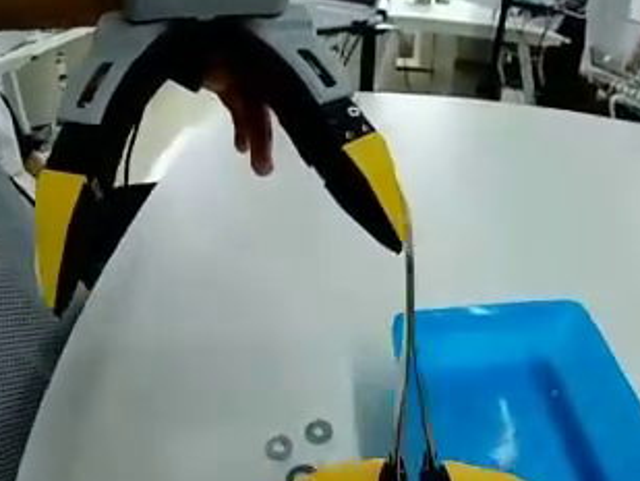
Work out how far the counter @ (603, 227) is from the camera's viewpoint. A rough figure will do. approx. 396 millimeters
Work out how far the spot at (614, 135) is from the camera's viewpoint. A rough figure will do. approx. 635 millimeters
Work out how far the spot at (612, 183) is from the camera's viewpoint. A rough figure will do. approx. 482 millimeters
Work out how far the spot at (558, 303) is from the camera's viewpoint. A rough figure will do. approx. 236 millimeters
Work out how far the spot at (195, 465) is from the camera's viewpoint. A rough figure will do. approx. 217 millimeters
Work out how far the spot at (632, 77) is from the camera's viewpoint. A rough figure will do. approx. 1588 millimeters
